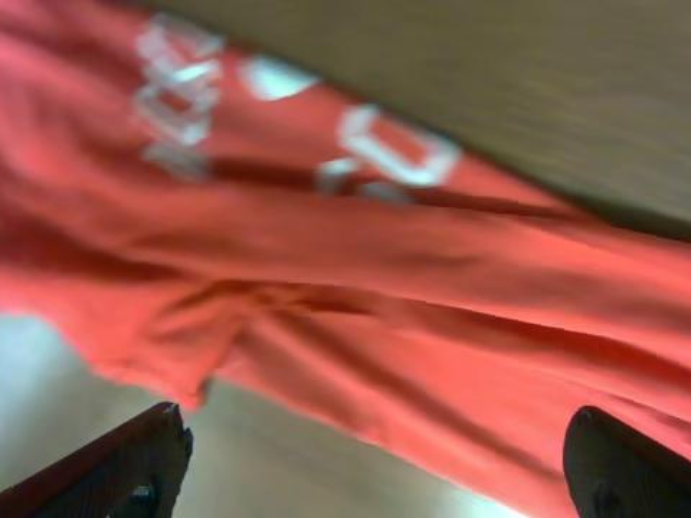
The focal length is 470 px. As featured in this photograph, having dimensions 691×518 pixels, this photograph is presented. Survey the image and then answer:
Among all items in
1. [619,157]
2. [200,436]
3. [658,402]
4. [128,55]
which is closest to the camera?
[619,157]

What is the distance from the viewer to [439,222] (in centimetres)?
23.5

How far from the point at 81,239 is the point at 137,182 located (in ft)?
0.205

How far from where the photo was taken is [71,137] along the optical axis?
0.294 metres

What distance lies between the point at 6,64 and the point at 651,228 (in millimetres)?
372

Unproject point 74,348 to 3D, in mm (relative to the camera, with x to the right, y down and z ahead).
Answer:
(-192, 64, 343)

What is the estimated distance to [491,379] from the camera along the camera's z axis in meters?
0.249

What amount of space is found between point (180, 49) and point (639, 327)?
0.900ft

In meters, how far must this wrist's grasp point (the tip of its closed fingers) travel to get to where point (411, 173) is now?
0.160

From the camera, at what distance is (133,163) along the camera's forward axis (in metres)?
0.285

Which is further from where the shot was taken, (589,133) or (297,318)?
(297,318)

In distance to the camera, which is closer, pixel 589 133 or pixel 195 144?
pixel 589 133

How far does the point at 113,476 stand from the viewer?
0.072 m

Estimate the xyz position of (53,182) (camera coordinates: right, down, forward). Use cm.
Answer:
(-18.5, -4.9, 30.7)

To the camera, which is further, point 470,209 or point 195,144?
point 195,144

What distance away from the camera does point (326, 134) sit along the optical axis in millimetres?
243

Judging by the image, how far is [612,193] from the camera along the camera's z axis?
0.682ft

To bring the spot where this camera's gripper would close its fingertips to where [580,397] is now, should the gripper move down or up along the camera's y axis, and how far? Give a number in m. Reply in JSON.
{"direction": "down", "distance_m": 0.039}

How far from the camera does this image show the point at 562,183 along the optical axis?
21.4 centimetres

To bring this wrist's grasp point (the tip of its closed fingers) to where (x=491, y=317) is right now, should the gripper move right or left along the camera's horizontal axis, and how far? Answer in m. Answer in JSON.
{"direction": "right", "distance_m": 0.070}

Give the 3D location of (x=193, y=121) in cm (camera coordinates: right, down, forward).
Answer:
(-8.4, -7.7, 26.5)

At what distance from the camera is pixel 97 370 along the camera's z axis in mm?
341

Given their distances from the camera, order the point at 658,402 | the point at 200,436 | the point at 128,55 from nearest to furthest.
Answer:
1. the point at 658,402
2. the point at 128,55
3. the point at 200,436

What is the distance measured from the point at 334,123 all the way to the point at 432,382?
0.151m

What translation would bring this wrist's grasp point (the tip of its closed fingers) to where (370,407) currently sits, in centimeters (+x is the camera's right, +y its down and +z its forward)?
(0.9, 5.3, 18.1)

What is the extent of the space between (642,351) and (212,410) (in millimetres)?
260

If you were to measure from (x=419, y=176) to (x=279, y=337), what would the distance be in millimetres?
127
